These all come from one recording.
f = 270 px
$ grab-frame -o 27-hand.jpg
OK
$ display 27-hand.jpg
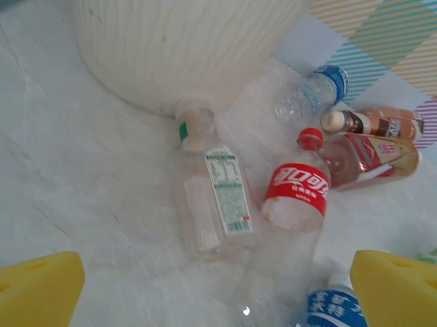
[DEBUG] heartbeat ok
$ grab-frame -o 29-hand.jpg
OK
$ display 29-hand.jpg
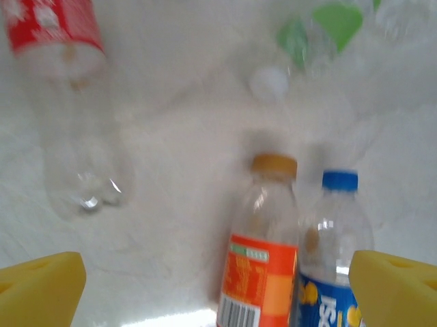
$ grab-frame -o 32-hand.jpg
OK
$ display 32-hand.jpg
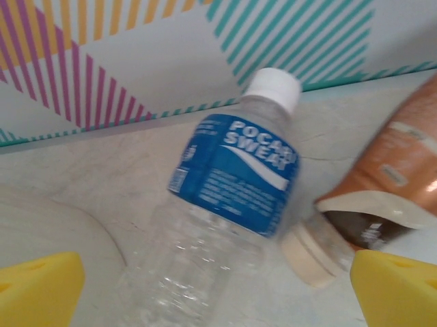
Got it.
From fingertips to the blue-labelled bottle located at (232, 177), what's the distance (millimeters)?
43
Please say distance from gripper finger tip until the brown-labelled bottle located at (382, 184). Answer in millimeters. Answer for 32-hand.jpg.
82
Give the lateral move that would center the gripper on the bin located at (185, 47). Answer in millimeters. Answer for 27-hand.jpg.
25 left
